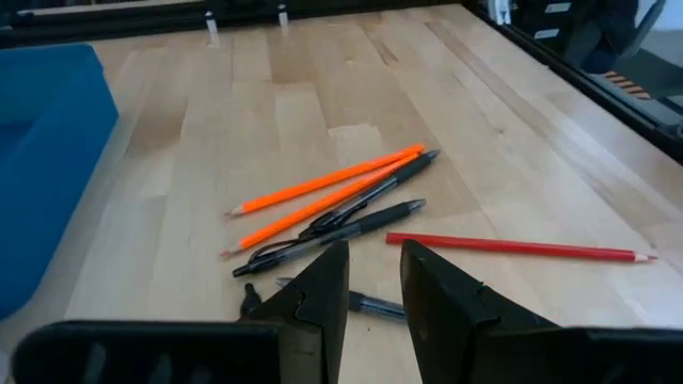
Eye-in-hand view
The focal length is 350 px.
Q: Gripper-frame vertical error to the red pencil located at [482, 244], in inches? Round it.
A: 2 inches down
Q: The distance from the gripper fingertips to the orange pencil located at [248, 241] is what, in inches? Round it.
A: 6 inches
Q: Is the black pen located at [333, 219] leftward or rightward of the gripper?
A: Left
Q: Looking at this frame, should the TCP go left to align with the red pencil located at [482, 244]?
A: No
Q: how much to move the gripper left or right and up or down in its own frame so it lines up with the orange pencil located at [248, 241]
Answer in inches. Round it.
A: 3 inches left, 2 inches down
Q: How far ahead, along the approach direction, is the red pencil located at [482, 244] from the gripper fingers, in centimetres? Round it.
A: 11 centimetres
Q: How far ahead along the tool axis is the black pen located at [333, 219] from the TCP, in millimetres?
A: 126 millimetres
